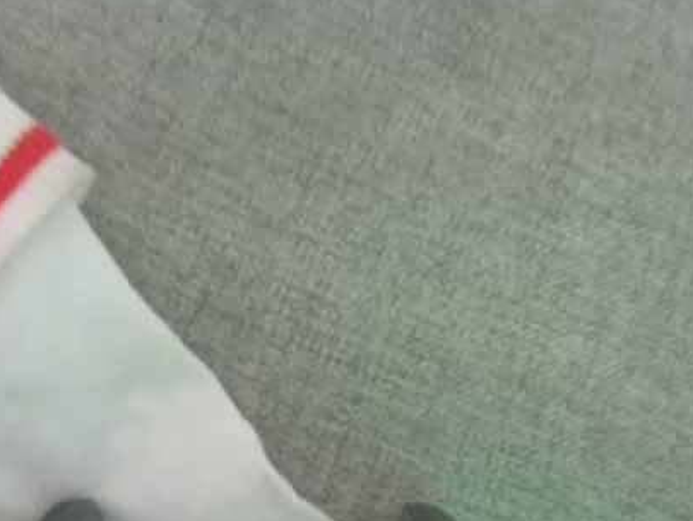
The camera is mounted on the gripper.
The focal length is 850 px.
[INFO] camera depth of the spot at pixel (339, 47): 121 mm.
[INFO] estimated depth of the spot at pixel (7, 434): 88 mm.
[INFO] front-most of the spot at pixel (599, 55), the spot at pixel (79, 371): The spot at pixel (79, 371).
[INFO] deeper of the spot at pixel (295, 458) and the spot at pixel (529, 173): The spot at pixel (529, 173).
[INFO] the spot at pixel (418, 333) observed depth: 114 mm.
